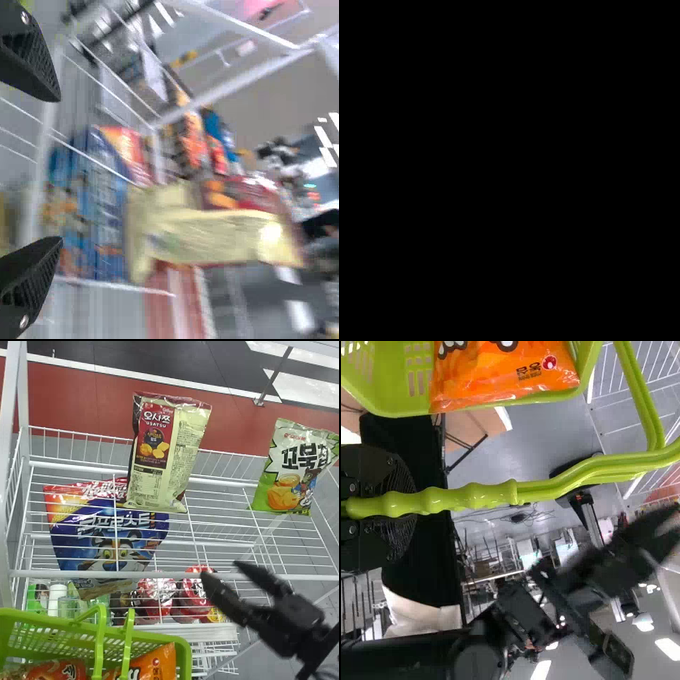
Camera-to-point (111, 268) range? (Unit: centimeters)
41.3
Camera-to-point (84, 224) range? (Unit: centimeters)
43.0
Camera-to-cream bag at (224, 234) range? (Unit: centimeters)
35.7
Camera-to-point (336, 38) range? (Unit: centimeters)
44.9
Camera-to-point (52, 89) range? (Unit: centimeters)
14.0
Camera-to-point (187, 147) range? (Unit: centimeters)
123.1
